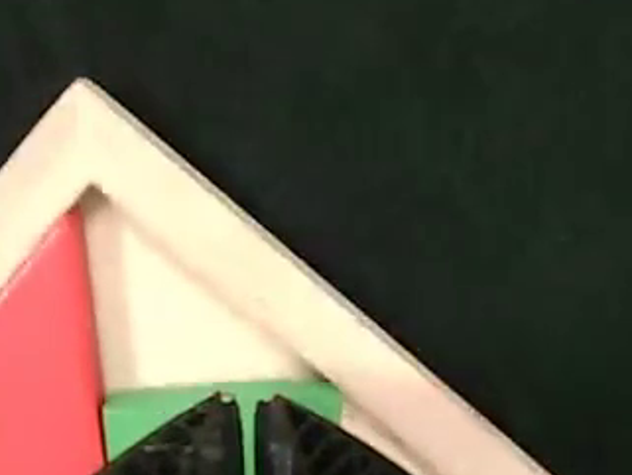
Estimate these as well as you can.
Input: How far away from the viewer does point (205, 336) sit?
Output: 138 mm
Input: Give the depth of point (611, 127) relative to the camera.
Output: 137 mm
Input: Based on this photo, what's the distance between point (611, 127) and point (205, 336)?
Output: 70 mm
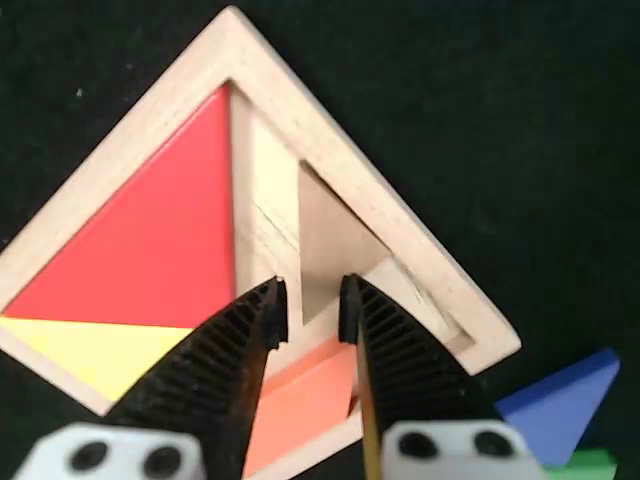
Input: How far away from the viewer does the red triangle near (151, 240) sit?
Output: 123 mm
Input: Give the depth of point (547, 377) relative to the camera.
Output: 148 mm
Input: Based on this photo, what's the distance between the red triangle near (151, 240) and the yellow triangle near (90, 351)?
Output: 46 mm
